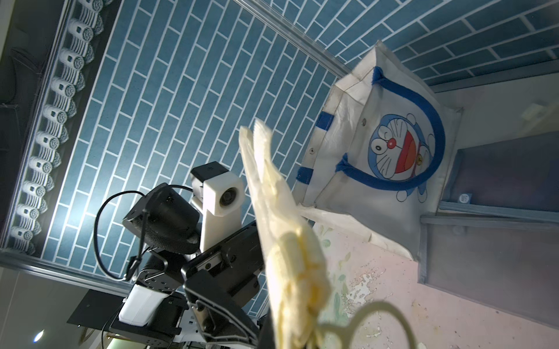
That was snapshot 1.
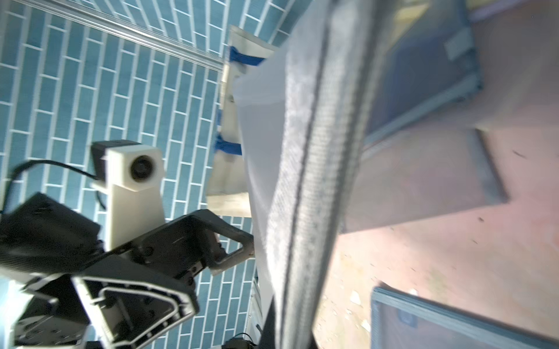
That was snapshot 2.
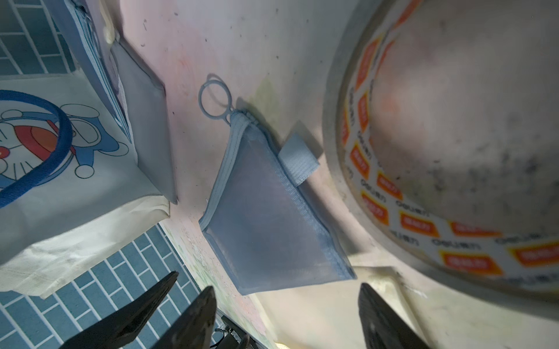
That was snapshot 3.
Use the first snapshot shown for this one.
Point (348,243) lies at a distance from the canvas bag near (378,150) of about 307 mm.
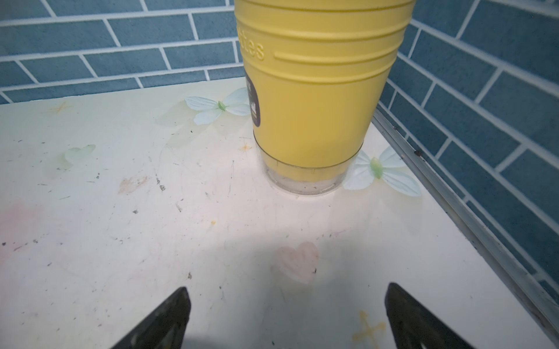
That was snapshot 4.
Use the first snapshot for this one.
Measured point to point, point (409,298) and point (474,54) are 460 mm apart.
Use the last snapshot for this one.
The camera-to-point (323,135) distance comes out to 144 mm.
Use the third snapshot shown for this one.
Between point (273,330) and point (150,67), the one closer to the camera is point (150,67).
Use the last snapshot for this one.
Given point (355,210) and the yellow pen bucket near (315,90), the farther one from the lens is point (355,210).
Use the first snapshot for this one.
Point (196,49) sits 595 mm from the camera.
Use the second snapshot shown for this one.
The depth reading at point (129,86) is 590 mm.
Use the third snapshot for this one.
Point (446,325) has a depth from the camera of 99 mm.
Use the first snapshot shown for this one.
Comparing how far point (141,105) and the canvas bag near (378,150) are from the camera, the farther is point (141,105).
